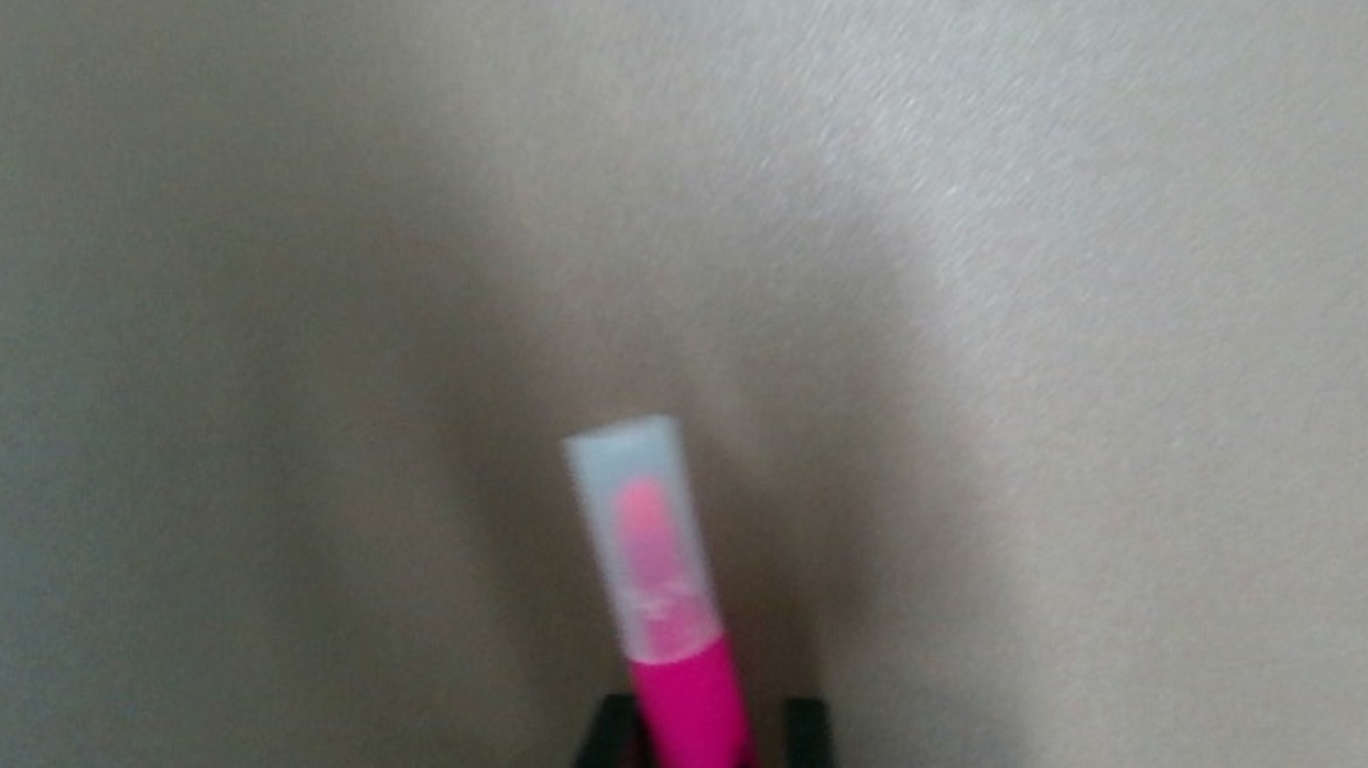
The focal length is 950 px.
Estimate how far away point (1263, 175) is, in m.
0.139
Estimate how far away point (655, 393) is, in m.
0.147
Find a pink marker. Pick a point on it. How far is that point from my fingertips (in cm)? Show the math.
Where the fingertips would meet: at (710, 755), depth: about 16.4 cm
Pink marker: at (628, 469), depth: about 13.8 cm
Forward = object depth - fingertip depth = 13.8 - 16.4 = -2.6 cm
Right of the fingertips: about -1.0 cm
Down from the fingertips: about -5.2 cm
Straight-line distance = sqrt(forward^2 + right^2 + down^2) = sqrt((-2.6)^2 + (-1.0)^2 + (-5.2)^2) = 5.9 cm
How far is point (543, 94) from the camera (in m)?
0.141
